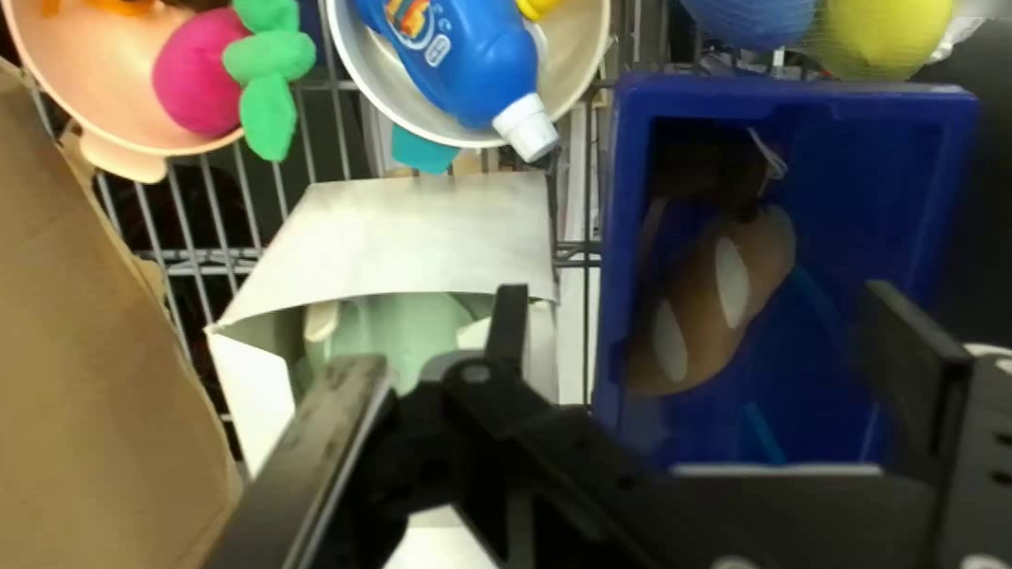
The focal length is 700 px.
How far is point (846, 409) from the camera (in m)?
0.359
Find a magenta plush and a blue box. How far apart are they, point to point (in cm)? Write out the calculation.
Magenta plush: at (196, 88), depth ≈ 31.5 cm
Blue box: at (871, 140), depth ≈ 30.6 cm
Gap in the image plane ≈ 30.2 cm
Depth gap = 31.5 − 30.6 = 0.9 cm
Total distance = √(gap in the image plane² + depth gap²) = √(30.2² + 0.9²) = 30.2 cm
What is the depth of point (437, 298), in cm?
31.6
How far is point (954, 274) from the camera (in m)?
0.338
